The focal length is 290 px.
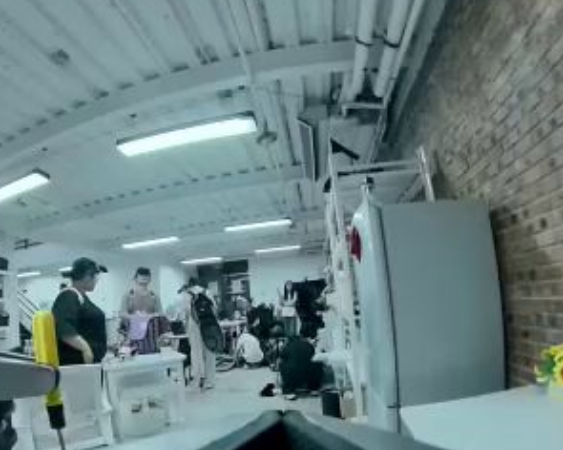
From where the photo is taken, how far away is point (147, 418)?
230.7cm

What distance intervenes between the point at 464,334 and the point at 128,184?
394.7 centimetres

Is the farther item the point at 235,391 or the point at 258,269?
the point at 258,269

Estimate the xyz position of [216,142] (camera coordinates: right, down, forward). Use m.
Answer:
(-0.701, -0.918, 3.124)

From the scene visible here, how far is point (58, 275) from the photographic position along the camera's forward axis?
3.671m

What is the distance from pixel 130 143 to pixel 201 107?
695mm

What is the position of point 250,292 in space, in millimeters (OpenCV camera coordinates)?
(-458, 1003, 4186)

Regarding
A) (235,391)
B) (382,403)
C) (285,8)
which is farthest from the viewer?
(235,391)

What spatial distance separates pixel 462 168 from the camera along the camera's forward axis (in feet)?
4.527

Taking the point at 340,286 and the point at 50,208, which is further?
the point at 50,208

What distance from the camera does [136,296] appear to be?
2.761m

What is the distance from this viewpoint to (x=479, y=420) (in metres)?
0.598

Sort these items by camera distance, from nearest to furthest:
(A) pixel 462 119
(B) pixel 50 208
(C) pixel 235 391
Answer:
(A) pixel 462 119 → (C) pixel 235 391 → (B) pixel 50 208

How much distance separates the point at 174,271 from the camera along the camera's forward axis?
4131 millimetres

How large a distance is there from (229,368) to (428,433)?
4.163 meters

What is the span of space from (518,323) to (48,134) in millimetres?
3528

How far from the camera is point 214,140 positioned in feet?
10.114

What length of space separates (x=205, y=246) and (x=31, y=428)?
3.352 m

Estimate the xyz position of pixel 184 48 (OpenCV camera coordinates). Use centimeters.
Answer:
(-67.5, -127.2, 189.5)

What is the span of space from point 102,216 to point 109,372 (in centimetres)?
293.3

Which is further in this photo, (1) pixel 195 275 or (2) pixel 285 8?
(1) pixel 195 275

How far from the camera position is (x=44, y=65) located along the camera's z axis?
1.698m

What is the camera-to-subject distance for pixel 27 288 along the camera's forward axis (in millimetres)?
3639
